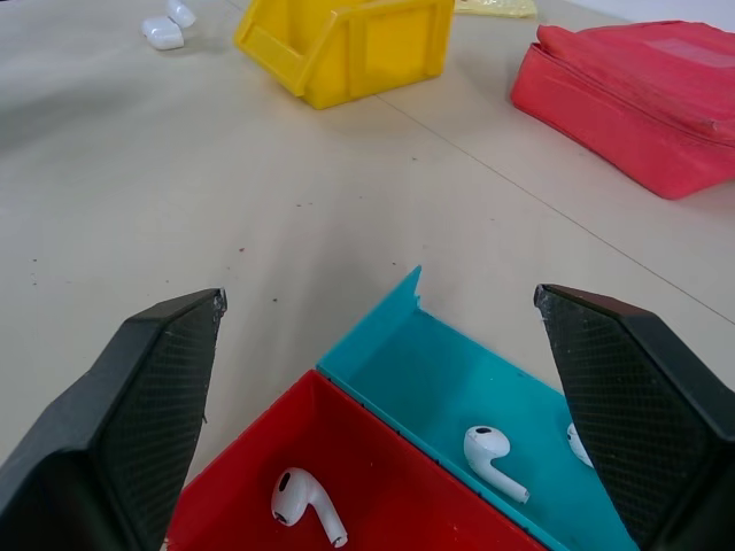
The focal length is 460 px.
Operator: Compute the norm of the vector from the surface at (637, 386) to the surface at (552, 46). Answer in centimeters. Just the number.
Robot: 38.5
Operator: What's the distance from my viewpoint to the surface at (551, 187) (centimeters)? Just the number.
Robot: 31.7
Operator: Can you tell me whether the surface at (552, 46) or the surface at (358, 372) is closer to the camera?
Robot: surface at (358, 372)
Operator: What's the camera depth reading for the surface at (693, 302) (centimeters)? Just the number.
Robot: 24.7
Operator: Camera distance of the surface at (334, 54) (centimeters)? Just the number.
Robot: 35.0
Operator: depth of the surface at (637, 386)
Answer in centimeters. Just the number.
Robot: 6.8
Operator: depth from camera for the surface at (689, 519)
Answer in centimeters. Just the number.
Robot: 6.0
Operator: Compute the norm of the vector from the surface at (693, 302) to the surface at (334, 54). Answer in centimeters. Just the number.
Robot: 29.4
